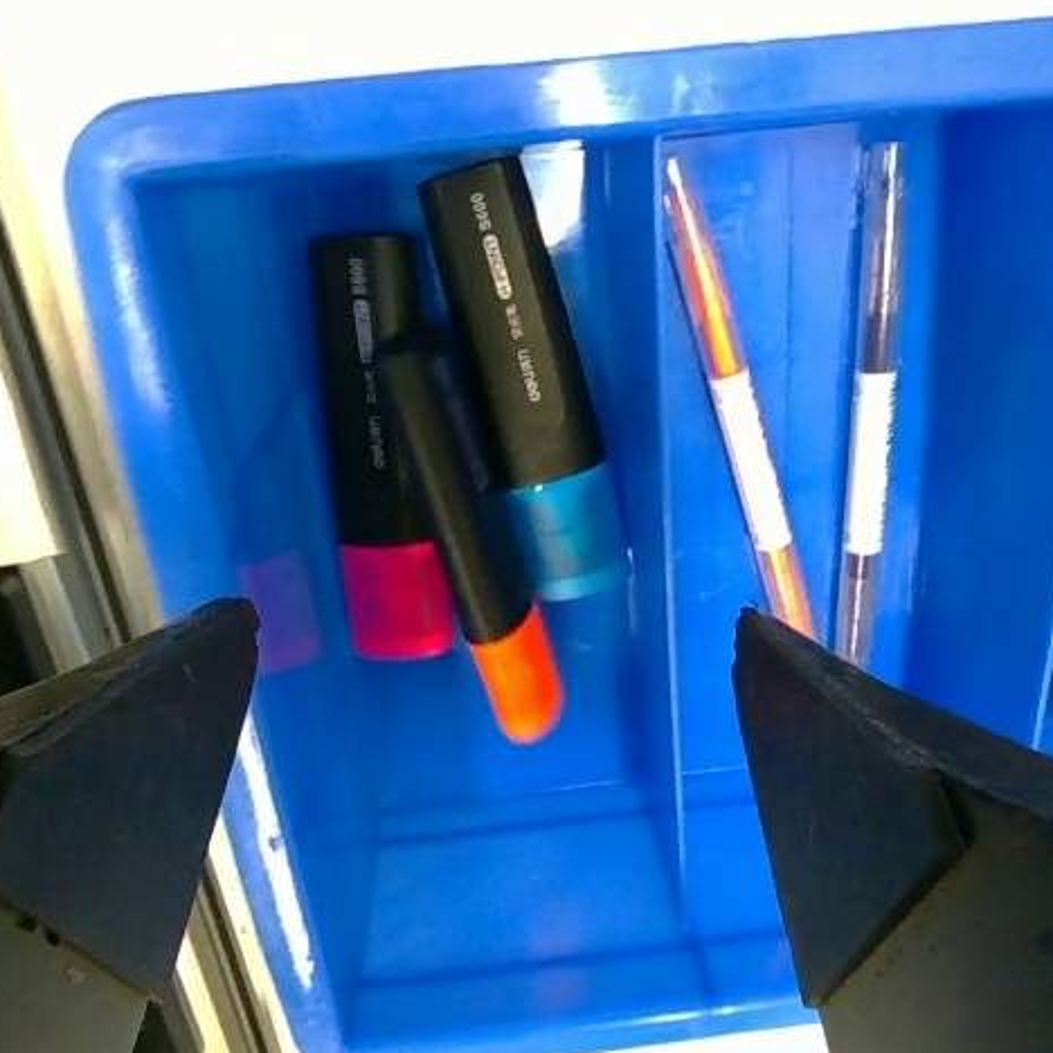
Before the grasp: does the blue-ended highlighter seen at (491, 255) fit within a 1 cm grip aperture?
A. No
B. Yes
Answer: A
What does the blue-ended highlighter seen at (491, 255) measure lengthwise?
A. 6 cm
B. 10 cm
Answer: B
